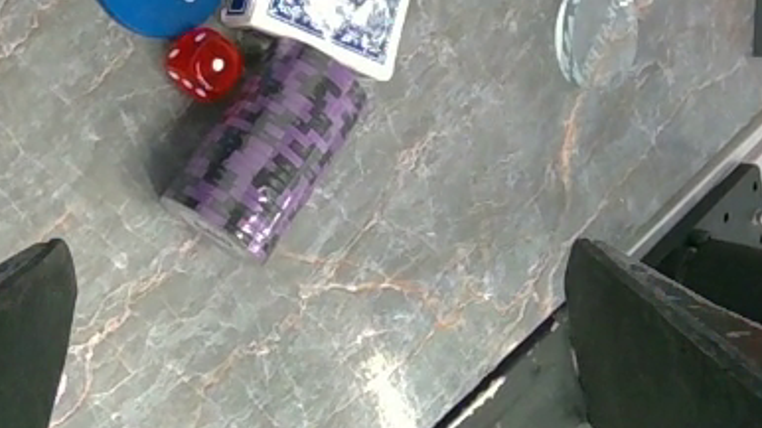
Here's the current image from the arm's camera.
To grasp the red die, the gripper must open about 0.9 inches.
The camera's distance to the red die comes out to 10.7 inches.
